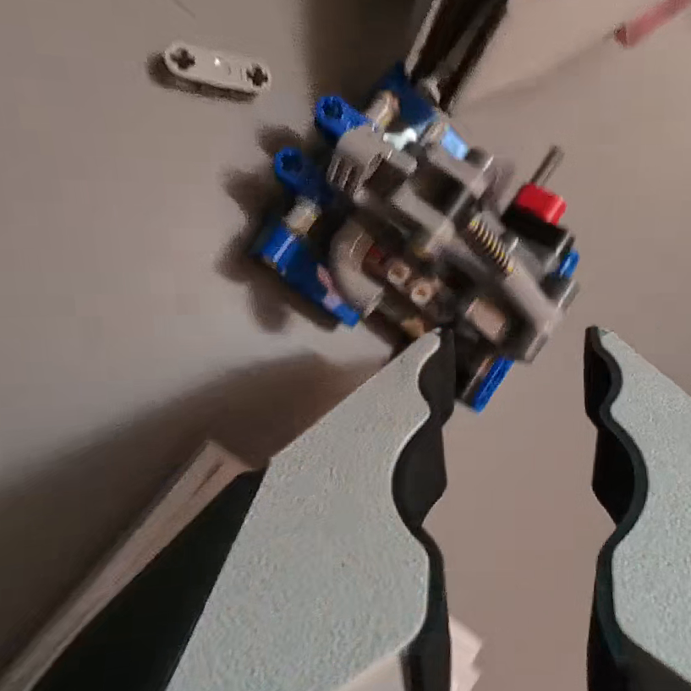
Ranking the spot at <407, 638> and the red knob near <541, 205> by depth, the farther comes out as the red knob near <541, 205>.
Ranking the spot at <514, 584> and the loose grey link near <216, 68> by depth, the farther comes out as the spot at <514, 584>.
Ranking the spot at <132, 552> and the spot at <283, 666> by depth, the farther comes out as the spot at <132, 552>.
From where the picture was taken, the spot at <31, 246> is about 17 cm away.
The spot at <134, 64> sits 18 cm from the camera.
The spot at <22, 619> sits 17 cm from the camera.
The distance separating the red knob near <541, 205> and the loose grey link near <216, 68> is roughly 8 cm.
